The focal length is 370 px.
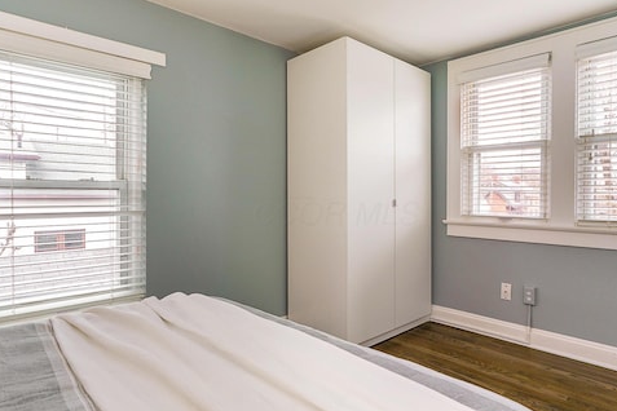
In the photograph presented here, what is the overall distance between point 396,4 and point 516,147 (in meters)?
1.44

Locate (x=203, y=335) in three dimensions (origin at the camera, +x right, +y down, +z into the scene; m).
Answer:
(-0.35, 0.45, 1.27)

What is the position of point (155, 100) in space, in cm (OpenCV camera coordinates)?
(-96, -67, 244)

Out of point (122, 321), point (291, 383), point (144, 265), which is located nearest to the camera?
point (291, 383)

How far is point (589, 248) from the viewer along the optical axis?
2429 mm

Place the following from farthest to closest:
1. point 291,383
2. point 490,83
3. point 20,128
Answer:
point 490,83 > point 20,128 > point 291,383

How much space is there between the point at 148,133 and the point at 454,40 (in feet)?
7.82

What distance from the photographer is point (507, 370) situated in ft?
7.63

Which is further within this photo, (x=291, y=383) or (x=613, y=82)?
(x=613, y=82)

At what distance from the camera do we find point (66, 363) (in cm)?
119

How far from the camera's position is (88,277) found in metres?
2.25

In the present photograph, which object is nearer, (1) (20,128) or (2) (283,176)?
(1) (20,128)

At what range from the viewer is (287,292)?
309cm

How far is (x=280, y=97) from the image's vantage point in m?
3.06

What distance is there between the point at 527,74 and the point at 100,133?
3017 millimetres

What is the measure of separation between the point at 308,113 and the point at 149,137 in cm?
115

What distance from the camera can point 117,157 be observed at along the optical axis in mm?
2348

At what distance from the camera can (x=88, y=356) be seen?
122cm

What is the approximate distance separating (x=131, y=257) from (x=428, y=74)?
2816 mm

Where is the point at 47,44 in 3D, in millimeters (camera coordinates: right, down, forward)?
(-1364, -845, 2059)

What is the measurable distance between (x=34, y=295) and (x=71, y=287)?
0.17 meters

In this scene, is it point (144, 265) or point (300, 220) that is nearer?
point (144, 265)

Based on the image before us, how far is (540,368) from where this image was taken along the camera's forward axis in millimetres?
2321
